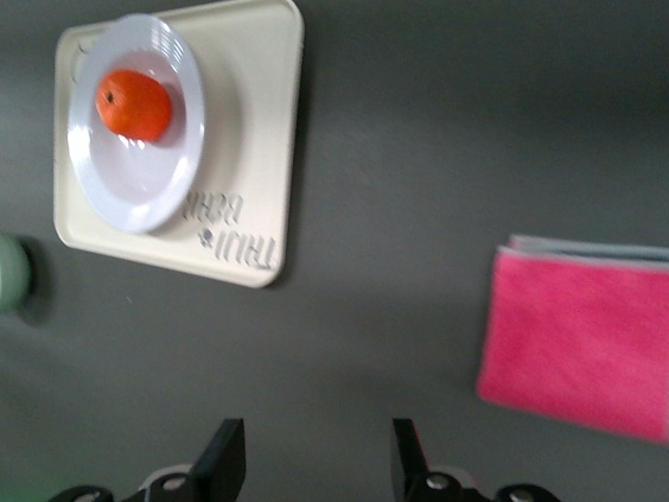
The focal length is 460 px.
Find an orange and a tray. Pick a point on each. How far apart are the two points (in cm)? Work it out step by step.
Orange: pixel (134, 106), depth ≈ 45.6 cm
Tray: pixel (227, 234), depth ≈ 47.0 cm
Difference across the image ≈ 15.6 cm
Depth difference = 47.0 - 45.6 = 1.4 cm
Distance = sqrt(difference across the image^2 + depth difference^2) = sqrt(15.6^2 + 1.4^2) = 15.7 cm
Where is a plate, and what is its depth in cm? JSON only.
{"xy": [134, 180], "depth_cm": 53.8}
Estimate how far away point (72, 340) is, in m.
0.635
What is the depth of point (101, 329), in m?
0.598
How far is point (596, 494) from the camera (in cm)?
31.9
